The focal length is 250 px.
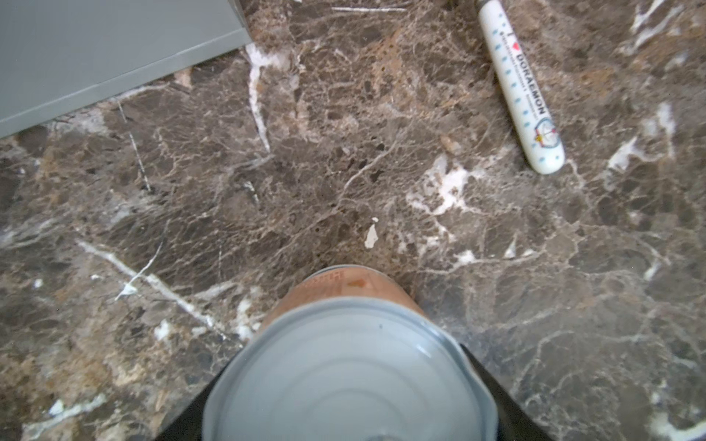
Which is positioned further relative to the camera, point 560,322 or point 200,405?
point 560,322

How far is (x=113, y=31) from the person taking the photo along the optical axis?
4.02 inches

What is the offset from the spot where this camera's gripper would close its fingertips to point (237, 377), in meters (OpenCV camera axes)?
(-0.027, -0.014, -0.035)

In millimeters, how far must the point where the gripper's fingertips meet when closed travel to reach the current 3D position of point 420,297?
47

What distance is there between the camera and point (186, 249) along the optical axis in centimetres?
12.5

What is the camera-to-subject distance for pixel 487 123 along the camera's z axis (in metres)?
0.128

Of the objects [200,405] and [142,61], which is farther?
[142,61]

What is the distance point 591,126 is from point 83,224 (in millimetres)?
266

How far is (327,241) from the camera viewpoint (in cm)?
12.5

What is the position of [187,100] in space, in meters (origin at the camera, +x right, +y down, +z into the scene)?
(-0.087, -0.058, 0.130)

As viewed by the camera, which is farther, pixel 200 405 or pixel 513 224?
pixel 513 224

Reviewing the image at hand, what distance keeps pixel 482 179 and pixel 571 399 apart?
0.356 ft

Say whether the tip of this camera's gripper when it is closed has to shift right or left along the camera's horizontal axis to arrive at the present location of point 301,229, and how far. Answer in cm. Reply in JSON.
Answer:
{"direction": "left", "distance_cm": 2.5}

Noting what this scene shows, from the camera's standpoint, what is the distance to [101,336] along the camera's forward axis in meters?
0.123

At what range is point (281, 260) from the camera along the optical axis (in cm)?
12.5

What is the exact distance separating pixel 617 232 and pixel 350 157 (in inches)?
5.49

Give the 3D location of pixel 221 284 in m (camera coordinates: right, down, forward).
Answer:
(-0.066, 0.031, 0.124)

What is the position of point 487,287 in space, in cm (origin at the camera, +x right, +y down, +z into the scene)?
(6.7, 3.3, 12.3)

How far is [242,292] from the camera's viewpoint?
124 mm

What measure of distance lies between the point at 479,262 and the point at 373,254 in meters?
0.053

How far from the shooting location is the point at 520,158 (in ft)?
0.416

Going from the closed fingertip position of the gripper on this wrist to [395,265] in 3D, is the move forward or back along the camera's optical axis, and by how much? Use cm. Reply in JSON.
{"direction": "forward", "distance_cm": 3.0}

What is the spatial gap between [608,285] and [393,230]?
0.109 meters

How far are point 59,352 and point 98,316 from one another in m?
0.025

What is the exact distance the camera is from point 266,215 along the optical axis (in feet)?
0.414
